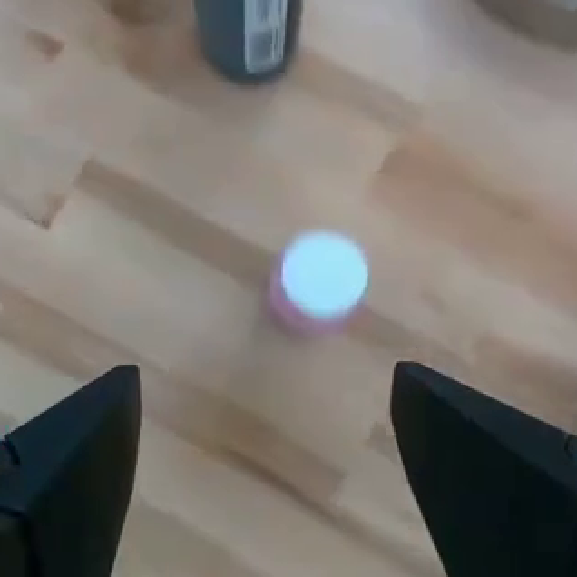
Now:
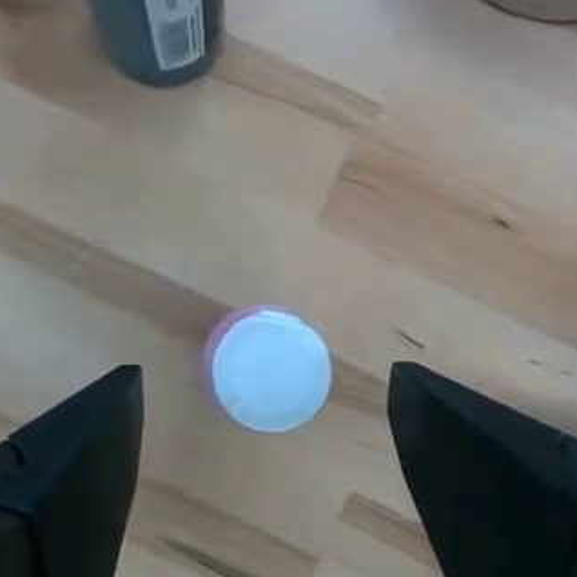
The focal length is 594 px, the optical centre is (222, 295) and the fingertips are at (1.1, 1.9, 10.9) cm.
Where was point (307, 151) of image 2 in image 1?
[359, 144]
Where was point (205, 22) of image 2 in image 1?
[286, 34]
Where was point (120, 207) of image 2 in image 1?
[206, 179]
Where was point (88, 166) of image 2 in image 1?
[181, 144]
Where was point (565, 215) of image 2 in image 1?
[575, 209]
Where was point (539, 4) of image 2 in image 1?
[564, 37]
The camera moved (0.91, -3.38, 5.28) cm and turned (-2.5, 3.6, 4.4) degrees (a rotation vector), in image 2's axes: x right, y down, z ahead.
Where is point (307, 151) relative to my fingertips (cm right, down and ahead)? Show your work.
Same point in image 1: (359, 144)
Lens distortion: small
With the camera's turn undone = (359, 144) rotated by (2.5, -3.6, -4.4) degrees = (309, 109)
Parallax in y = 109 - 151 = -42 px
Pixels from centre = 109 - 295 = -186 px
Depth = (focal length × move down - pixels from centre × move ahead) / parallax = (594 × (-3.38) - (-186) × 5.28) / (-42) = (-2007.72 - (-982.08)) / (-42) = -1025.64 / (-42) = 24.4 cm
Right of the camera = (x - centre x) × depth / focal length = (307 - 222) × 24.4 / 594 = 3.5 cm
Down from the camera = (y - centre y) × depth / focal length = (151 - 295) × 24.4 / 594 = -5.9 cm
From the fingertips = (right, down, depth) - fingertips = (3.5, -5.9, 24.4) - (1.1, 1.9, 10.9) = (2.4, -7.8, 13.5) cm
If I closed now, would that point be between the fingertips? no
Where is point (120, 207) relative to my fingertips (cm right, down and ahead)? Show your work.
Same point in image 1: (206, 179)
Lens distortion: small
With the camera's turn undone = (206, 179) rotated by (2.5, -3.6, -4.4) degrees = (158, 154)
Parallax in y = 154 - 207 = -53 px
Pixels from centre = 154 - 295 = -141 px
Depth = (focal length × move down - pixels from centre × move ahead) / parallax = (594 × (-3.38) - (-141) × 5.28) / (-53) = (-2007.72 - (-744.48)) / (-53) = -1263.24 / (-53) = 23.8 cm
Right of the camera = (x - centre x) × depth / focal length = (120 - 222) × 23.8 / 594 = -4.1 cm
Down from the camera = (y - centre y) × depth / focal length = (207 - 295) × 23.8 / 594 = -3.5 cm
From the fingertips = (right, down, depth) - fingertips = (-4.1, -3.5, 23.8) - (1.1, 1.9, 10.9) = (-5.2, -5.4, 12.9) cm
If I closed now, would that point be between the fingertips? no
